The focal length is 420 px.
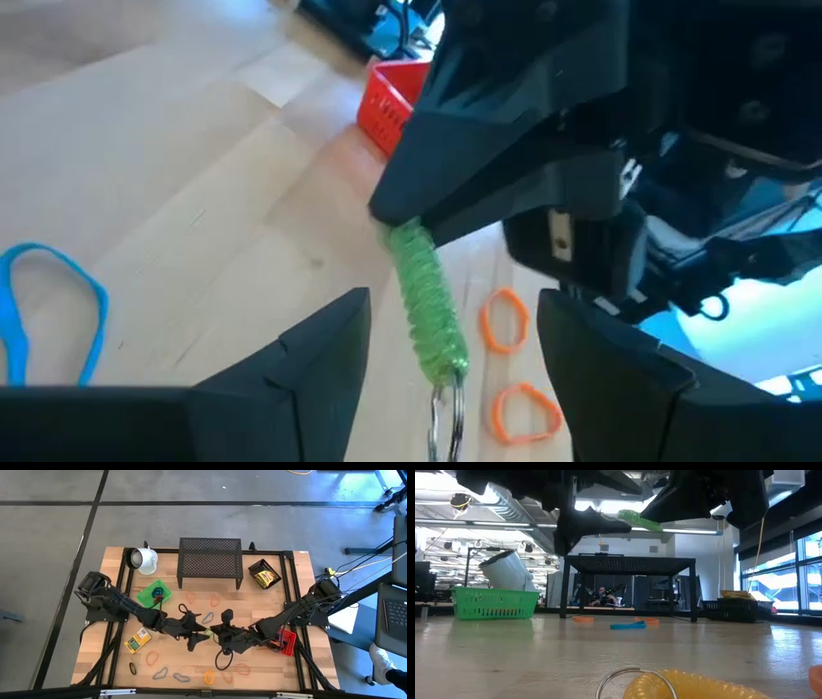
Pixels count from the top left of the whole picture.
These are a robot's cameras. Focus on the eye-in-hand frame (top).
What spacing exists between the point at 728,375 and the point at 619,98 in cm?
9.7

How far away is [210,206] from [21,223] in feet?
0.278

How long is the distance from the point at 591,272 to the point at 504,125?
101 millimetres

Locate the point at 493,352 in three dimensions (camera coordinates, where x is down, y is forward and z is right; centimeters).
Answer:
(9.1, 32.4, 6.1)

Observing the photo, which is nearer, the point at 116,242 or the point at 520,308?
the point at 116,242

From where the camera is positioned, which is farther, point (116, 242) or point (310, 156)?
point (310, 156)

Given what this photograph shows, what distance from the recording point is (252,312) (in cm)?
22.5

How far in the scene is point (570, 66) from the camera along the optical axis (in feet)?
0.357

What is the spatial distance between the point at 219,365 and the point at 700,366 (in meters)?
0.198

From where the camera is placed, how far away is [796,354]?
2.387m

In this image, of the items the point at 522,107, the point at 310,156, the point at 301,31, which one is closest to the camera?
the point at 522,107

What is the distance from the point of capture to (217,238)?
24.0cm

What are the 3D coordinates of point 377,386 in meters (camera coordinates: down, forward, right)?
(0.089, 0.245, -0.022)

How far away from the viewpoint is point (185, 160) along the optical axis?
0.842 feet

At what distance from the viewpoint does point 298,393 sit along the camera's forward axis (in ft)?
0.192

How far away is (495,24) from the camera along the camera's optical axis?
4.77 inches

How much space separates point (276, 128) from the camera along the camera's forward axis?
32.4 cm
